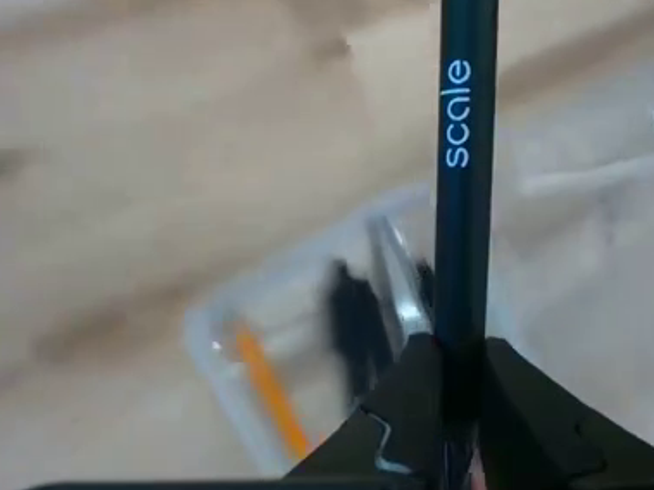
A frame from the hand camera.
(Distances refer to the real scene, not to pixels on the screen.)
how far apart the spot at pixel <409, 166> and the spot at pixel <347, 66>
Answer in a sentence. The distance from the spot at pixel <409, 166> to the spot at pixel <347, 66> is 2.3 in.
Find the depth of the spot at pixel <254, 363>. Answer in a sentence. The z-distance from the camera to the spot at pixel <254, 363> is 9.8 in.
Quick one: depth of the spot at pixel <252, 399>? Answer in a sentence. The distance between the camera and the spot at pixel <252, 399> comes out to 9.8 in.
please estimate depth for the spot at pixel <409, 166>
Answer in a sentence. The spot at pixel <409, 166> appears at a camera distance of 11.3 in.
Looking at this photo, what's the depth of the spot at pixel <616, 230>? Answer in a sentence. The depth of the spot at pixel <616, 230> is 13.5 in.
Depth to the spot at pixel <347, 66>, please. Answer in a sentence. The camera sees the spot at pixel <347, 66> at a depth of 10.9 in.
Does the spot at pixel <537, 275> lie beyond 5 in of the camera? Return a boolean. True
